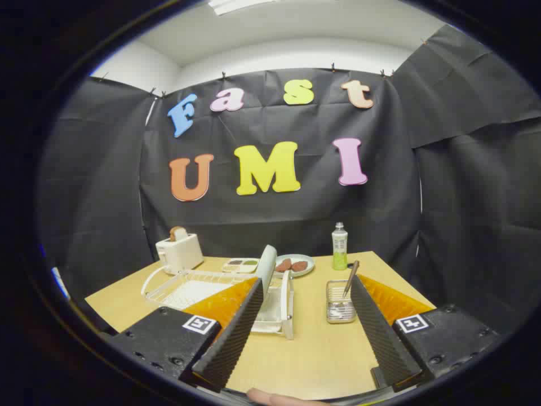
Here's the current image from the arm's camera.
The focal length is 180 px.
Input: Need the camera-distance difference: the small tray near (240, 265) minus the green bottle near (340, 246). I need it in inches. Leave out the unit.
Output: 5.6
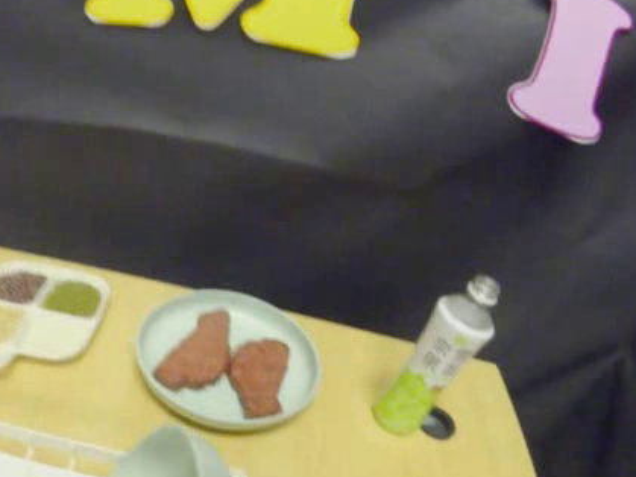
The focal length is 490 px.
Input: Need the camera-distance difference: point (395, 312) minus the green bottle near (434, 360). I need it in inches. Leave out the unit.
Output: 12.0
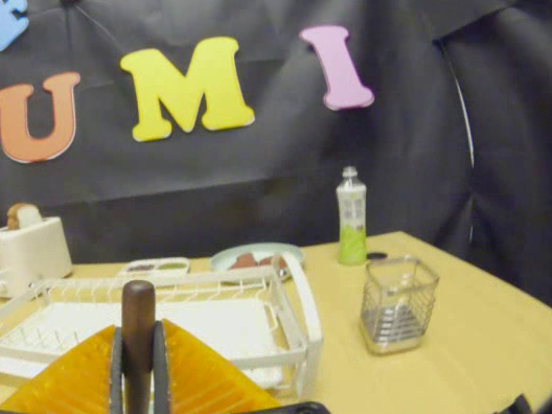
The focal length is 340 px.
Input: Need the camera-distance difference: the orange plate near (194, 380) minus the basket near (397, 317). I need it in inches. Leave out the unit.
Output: -10.9
